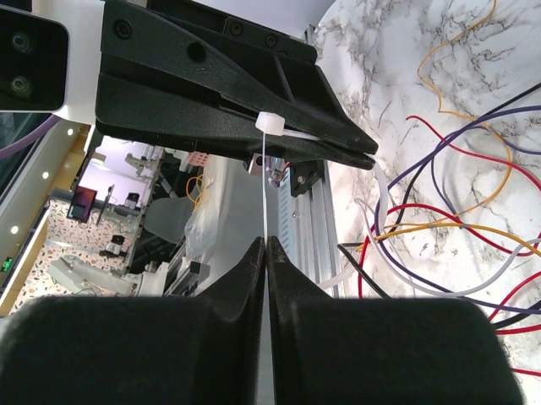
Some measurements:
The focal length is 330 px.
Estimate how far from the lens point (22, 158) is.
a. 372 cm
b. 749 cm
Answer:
a
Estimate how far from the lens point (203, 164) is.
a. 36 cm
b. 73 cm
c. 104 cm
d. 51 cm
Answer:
c
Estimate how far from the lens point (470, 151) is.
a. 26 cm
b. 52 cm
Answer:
a
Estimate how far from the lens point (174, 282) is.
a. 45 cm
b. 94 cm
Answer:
b
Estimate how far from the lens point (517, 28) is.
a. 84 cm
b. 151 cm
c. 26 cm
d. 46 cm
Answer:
c
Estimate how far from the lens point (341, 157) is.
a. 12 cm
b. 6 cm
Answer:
a
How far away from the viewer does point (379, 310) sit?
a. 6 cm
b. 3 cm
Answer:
b
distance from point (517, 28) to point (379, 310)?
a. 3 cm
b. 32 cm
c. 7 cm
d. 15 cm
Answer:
b
